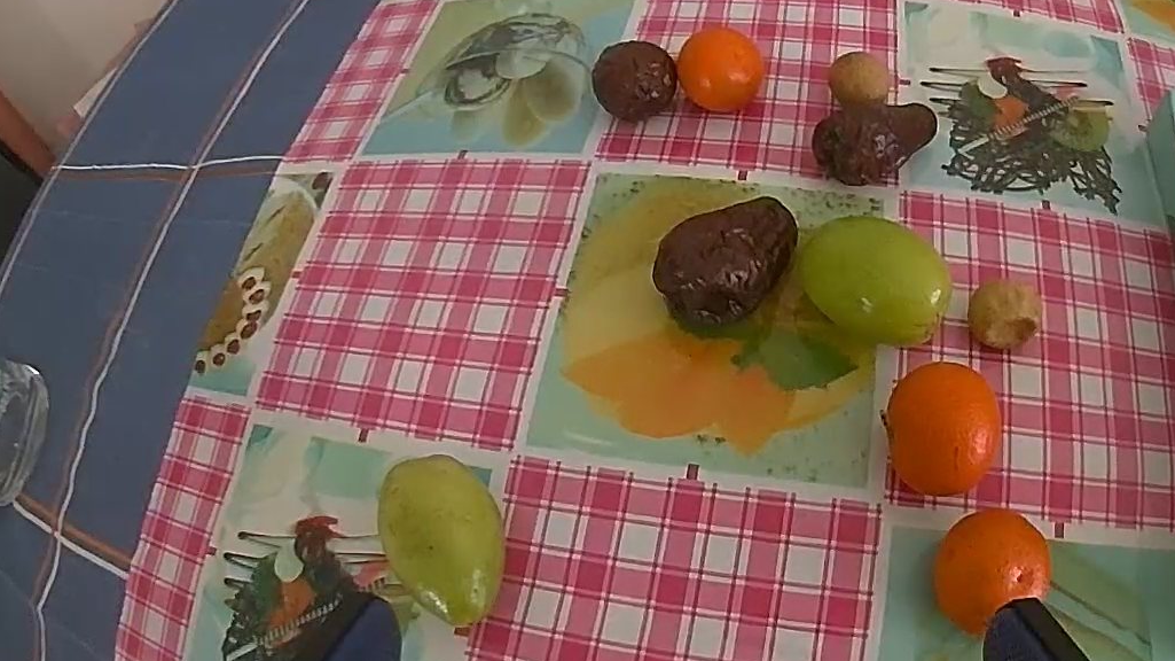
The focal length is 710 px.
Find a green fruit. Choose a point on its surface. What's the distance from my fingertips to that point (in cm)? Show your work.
Where the fingertips would meet: pixel (684, 574), depth ≈ 13.1 cm
Green fruit: pixel (875, 274), depth ≈ 20.7 cm
Forward = object depth - fingertip depth = 20.7 - 13.1 = 7.6 cm
Right of the fingertips ≈ 5.8 cm
Down from the fingertips ≈ -7.0 cm
Total distance = √(forward² + right² + down²) = √(7.6² + 5.8² + (-7.0)²) = 11.8 cm
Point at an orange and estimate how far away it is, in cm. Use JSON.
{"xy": [989, 559], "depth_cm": 17.5}
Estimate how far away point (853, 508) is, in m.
0.212
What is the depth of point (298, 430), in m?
0.242
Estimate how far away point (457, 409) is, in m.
0.238
